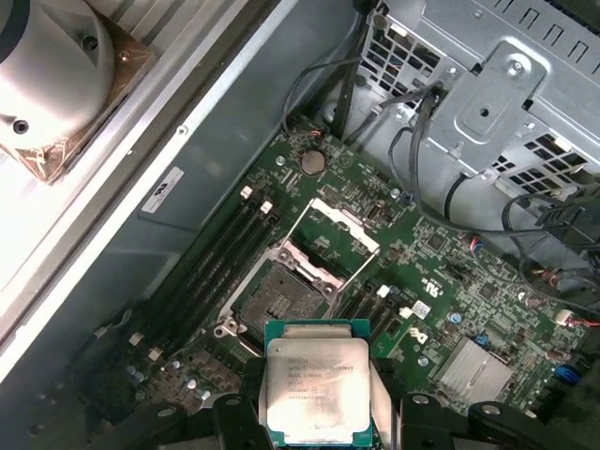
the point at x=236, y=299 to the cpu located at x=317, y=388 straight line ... 167 millimetres.
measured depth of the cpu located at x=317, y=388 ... 154 millimetres.
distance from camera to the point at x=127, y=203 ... 168 millimetres.
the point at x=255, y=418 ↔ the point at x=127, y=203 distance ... 113 millimetres.
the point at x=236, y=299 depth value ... 310 millimetres.
